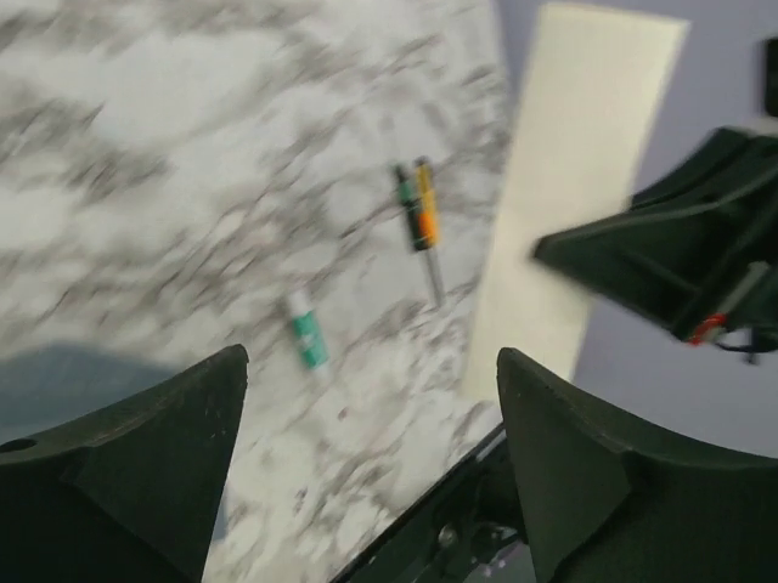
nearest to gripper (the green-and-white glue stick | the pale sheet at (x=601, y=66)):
the pale sheet
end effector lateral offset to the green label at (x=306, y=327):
left: 6.6 cm
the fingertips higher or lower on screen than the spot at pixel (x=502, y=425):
higher
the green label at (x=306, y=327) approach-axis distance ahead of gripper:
15.9 cm
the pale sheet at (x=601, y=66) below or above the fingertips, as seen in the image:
above
